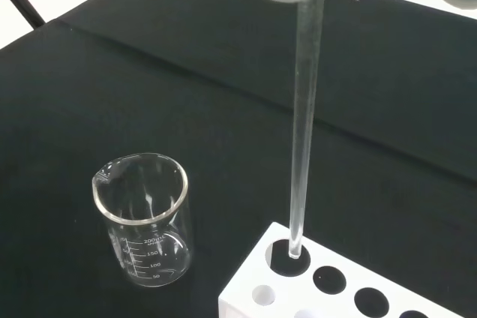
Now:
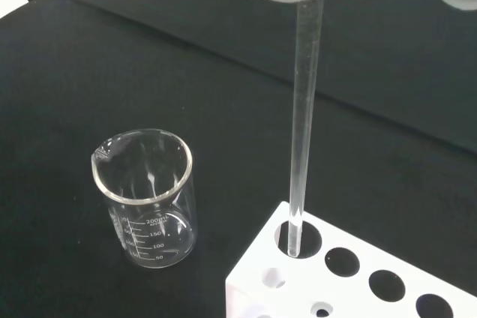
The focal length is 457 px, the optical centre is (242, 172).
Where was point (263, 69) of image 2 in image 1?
[258, 95]
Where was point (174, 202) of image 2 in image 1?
[171, 223]
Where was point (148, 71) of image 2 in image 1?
[147, 97]
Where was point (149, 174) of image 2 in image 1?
[147, 196]
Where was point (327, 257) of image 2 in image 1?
[316, 275]
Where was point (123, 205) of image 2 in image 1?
[122, 226]
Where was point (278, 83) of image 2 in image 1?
[272, 108]
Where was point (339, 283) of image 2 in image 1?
[326, 300]
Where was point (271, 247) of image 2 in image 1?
[262, 265]
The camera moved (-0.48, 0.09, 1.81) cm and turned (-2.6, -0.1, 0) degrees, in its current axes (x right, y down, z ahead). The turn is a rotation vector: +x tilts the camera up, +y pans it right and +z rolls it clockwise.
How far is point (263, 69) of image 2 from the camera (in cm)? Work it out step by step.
Same point in image 1: (258, 95)
Lens distortion: small
With the camera's turn undone = (258, 95) rotated by (2.6, 0.1, 0) degrees = (259, 73)
Shift in x = 259 - 263 = -4 px, too small to triangulate
Depth ≈ 55.2 cm
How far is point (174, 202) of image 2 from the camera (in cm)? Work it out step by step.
Same point in image 1: (171, 223)
Lens distortion: small
With the camera's turn undone = (171, 223) rotated by (2.6, 0.1, 0) degrees = (172, 202)
Shift in x = 172 - 174 = -2 px, too small to triangulate
Depth ≈ 31.8 cm
